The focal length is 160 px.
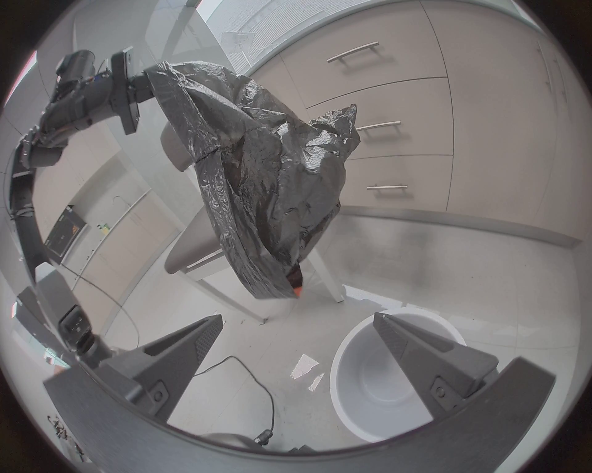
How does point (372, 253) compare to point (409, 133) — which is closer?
point (409, 133)

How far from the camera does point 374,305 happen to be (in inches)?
18.70

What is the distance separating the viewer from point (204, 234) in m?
0.296

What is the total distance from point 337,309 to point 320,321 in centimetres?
7.4

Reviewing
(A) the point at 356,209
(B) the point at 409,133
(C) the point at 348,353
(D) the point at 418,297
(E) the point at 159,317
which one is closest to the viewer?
(C) the point at 348,353

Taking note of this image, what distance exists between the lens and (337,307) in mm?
529

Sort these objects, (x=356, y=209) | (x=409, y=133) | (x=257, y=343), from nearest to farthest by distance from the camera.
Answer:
(x=409, y=133)
(x=257, y=343)
(x=356, y=209)

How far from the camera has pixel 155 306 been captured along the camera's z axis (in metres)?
1.080

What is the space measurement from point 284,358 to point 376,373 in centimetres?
30.1

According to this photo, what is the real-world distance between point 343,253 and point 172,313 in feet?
4.039

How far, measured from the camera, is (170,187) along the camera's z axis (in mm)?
790

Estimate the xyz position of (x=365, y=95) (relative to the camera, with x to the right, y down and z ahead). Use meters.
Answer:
(0.199, -0.404, 0.341)

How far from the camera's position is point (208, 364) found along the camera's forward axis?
21.02 inches

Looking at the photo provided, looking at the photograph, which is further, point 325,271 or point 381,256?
point 381,256

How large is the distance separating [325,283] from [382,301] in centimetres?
21.9

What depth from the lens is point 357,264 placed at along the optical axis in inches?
24.27

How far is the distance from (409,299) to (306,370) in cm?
40.1

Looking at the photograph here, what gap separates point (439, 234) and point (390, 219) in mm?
234

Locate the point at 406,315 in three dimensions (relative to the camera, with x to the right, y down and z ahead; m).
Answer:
(0.188, 0.135, 0.221)

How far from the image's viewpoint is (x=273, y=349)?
1.647 feet

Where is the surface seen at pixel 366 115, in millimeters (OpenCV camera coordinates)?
(215, -366, 386)

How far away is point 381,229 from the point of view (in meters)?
0.681

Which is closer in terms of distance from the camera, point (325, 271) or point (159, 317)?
point (325, 271)
